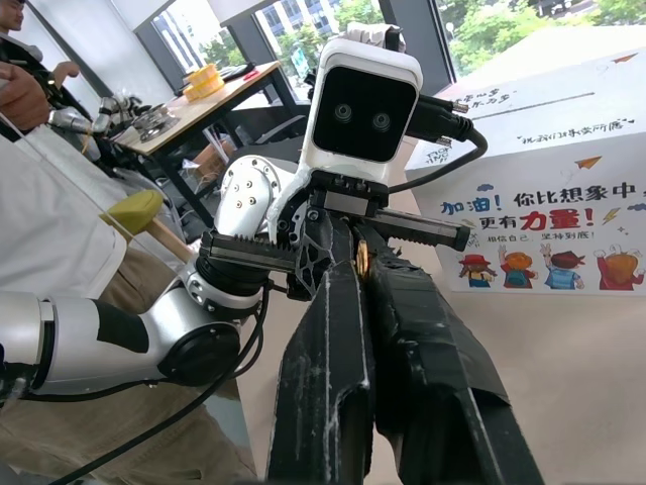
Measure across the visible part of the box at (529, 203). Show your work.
Real size ≈ 17.4 cm
Endpoints: (529, 78), (529, 291)
Apparent size = 291 − 78 = 213 px
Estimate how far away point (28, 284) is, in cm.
47.1
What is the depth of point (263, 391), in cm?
39.8
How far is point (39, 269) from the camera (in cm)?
51.1
